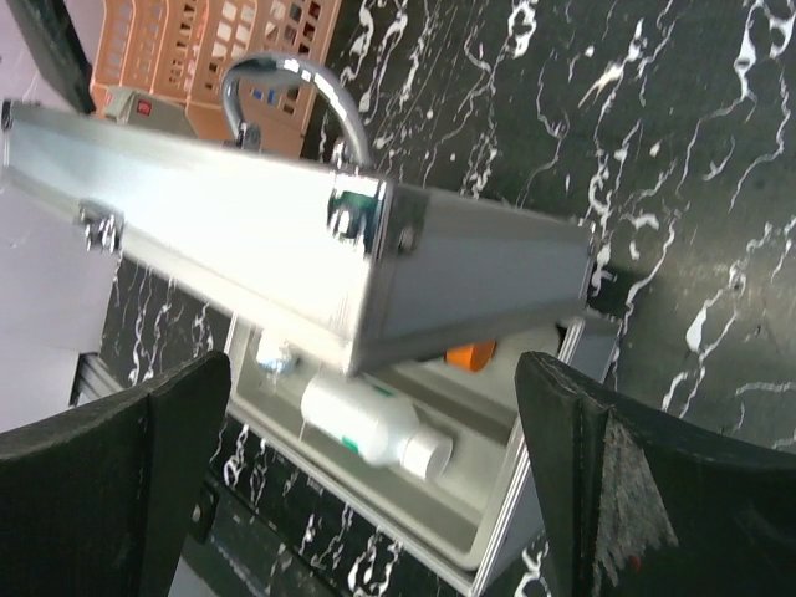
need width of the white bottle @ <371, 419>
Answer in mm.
45 mm
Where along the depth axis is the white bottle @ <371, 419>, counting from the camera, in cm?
29.9 cm
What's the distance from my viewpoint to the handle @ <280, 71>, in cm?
19.5 cm
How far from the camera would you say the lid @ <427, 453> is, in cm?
28.5 cm
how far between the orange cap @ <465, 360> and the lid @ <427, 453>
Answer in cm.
6.0 cm
